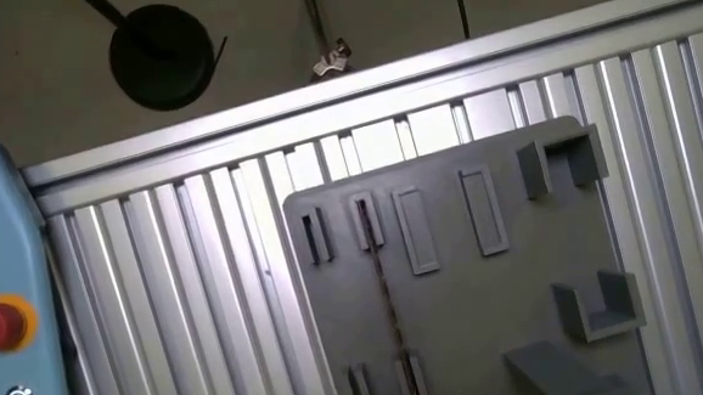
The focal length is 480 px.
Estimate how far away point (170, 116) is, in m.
1.115
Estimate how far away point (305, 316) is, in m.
0.333
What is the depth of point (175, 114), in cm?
111.5
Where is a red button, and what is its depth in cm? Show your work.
Position in the image: (4, 322)
Edges: (5, 304), (5, 350)
Size in pixels = 350 - 304 = 46 px
True size ≈ 2.8 cm
Depth = focal length · true size / size in pixels = 480 · 2.8 / 46 = 29.2 cm
